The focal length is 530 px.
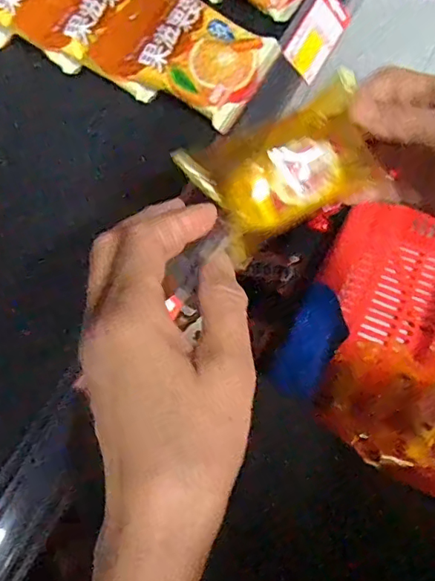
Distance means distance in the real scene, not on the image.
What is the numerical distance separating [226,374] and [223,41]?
323 mm

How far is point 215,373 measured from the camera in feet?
0.693

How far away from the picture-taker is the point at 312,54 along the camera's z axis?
47.4cm

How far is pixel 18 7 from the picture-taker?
17.99 inches

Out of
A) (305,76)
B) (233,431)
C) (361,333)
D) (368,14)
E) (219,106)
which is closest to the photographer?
(233,431)

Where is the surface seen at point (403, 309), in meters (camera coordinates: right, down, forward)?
(0.277, 0.030, 0.770)

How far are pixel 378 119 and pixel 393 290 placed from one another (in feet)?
1.688

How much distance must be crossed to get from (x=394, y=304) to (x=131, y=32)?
1.711 ft

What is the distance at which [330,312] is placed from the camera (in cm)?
54.9

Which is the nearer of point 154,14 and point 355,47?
point 154,14

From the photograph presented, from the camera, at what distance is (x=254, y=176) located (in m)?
0.298

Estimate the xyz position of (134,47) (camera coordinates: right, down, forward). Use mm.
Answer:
(-65, -193, 442)

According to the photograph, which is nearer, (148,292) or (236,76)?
(148,292)

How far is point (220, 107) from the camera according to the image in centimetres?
42.3

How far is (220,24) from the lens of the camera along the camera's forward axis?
1.494ft

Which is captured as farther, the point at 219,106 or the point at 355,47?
the point at 355,47

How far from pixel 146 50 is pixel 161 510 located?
1.188 ft

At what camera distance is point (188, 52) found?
1.413 feet

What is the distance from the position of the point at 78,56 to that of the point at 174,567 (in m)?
0.402

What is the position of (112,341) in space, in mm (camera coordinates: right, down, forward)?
(-41, 20, 206)

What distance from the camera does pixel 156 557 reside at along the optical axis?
0.628 ft

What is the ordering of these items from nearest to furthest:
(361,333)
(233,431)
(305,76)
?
(233,431) → (305,76) → (361,333)

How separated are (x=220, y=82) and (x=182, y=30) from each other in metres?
0.055
